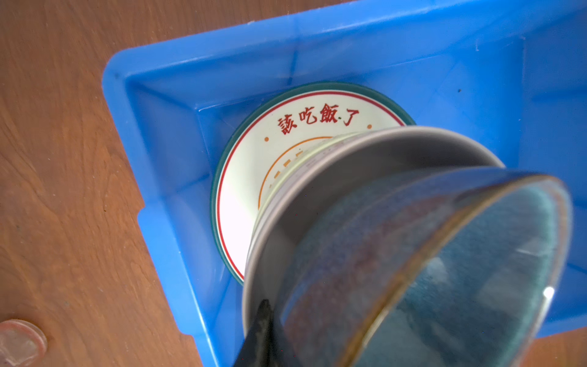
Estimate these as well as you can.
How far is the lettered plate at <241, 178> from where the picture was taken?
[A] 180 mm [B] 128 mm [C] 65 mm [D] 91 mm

A

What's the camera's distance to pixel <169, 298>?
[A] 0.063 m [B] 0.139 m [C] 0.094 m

B

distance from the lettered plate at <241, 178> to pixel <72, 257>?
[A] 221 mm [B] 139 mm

A

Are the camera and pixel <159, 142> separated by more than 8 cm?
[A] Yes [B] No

A

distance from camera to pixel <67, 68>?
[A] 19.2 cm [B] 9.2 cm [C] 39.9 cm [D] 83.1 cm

A

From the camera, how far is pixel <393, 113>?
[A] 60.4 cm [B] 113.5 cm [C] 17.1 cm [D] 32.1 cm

C

